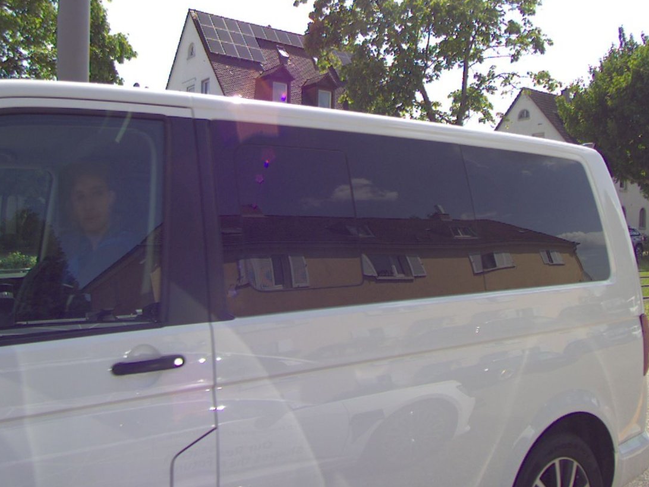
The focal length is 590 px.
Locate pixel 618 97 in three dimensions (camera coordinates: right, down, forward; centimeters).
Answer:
(1379, -665, 2970)

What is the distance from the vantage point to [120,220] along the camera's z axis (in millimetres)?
1558

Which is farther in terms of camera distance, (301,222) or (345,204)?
(301,222)

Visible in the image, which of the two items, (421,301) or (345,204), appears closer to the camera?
(345,204)

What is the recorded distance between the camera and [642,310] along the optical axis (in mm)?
3044

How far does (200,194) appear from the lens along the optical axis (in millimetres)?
1648

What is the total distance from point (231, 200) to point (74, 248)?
75 cm

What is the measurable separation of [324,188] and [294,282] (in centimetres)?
35

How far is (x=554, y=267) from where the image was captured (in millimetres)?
2562

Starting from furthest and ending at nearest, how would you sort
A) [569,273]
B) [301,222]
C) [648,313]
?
1. [648,313]
2. [569,273]
3. [301,222]

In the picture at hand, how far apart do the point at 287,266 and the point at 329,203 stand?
27cm

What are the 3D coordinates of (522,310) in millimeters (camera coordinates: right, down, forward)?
(774, 253, 2449)

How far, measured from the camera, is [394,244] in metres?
2.14

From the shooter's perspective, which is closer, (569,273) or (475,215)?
(475,215)

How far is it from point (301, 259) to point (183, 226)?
618mm

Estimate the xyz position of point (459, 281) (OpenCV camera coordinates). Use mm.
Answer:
(499, 135, 2289)

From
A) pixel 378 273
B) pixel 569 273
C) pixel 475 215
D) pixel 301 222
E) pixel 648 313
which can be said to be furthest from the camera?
pixel 648 313

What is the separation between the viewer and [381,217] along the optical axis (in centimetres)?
212

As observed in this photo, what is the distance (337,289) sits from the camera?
6.32 feet

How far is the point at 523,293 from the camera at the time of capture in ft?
8.19

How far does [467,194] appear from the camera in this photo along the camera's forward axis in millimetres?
2434

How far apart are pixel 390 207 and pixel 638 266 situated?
145 cm

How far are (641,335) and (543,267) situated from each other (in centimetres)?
77
